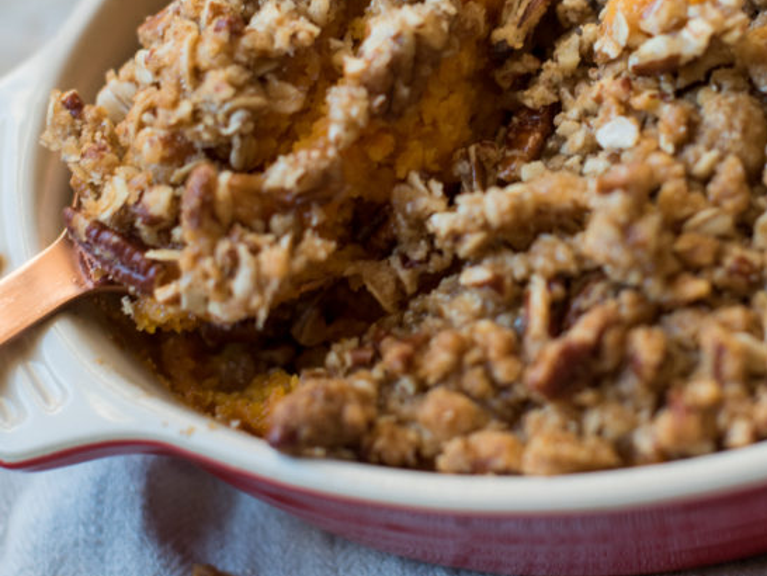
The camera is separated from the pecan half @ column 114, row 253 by 14.1 inches.
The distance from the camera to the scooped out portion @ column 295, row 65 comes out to 14.2 inches.
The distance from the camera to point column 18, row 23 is 20.0 inches.
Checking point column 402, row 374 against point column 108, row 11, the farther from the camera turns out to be point column 108, row 11.
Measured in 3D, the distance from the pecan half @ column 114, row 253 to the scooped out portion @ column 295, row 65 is 1.8 inches.
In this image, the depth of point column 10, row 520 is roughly 15.9 inches.
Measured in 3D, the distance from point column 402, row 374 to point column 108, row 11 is 4.3 inches.
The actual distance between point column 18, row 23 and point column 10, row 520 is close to 5.9 inches.
